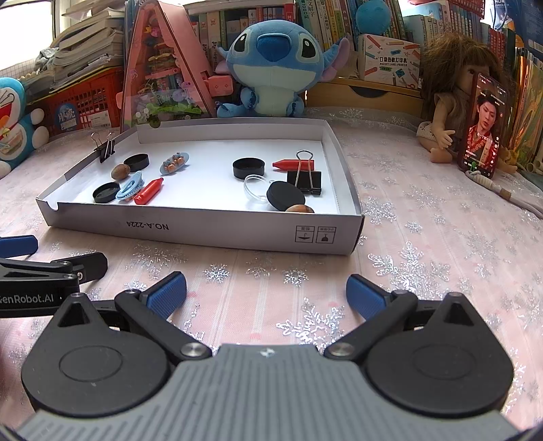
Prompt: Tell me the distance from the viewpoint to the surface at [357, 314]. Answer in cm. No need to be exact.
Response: approx. 14 cm

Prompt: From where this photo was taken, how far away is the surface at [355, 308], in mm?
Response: approx. 132 mm

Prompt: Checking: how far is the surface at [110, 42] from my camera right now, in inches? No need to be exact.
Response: approx. 13 in

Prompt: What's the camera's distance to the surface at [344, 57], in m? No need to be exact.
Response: approx. 0.36 m

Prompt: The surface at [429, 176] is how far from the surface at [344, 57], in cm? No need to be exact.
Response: approx. 25 cm

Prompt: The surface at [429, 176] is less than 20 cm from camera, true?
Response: no

